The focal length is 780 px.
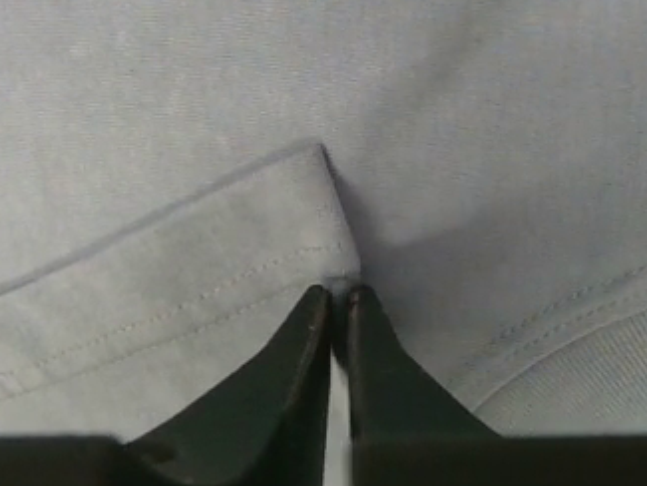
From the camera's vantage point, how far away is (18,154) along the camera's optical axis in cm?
16.4

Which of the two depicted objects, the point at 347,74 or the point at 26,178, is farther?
the point at 26,178

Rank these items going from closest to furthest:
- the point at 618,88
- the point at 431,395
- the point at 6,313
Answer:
the point at 431,395
the point at 618,88
the point at 6,313

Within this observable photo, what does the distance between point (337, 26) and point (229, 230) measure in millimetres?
46

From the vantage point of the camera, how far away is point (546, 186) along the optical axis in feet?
0.445

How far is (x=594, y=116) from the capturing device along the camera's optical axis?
0.129m

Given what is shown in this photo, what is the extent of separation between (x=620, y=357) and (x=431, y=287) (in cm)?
3.7

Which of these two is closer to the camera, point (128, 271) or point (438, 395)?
point (438, 395)

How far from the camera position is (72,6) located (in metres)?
0.148

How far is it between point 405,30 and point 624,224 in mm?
51

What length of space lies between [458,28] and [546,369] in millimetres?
66

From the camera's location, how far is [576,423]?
0.152 metres

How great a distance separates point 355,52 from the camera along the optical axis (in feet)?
0.447

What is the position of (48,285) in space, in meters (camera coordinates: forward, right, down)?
(0.174, -0.060, 0.009)

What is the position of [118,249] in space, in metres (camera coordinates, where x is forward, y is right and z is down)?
(0.166, -0.042, 0.001)

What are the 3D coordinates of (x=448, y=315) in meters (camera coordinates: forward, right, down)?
(0.151, 0.024, 0.014)

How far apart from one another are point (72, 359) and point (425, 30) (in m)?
0.108

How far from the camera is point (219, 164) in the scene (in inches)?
6.00

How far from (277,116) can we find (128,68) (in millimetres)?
31

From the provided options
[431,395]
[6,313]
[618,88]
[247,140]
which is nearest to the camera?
[431,395]

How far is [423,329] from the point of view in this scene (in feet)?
0.503

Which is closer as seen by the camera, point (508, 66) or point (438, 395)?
point (438, 395)

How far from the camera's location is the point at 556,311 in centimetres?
14.4
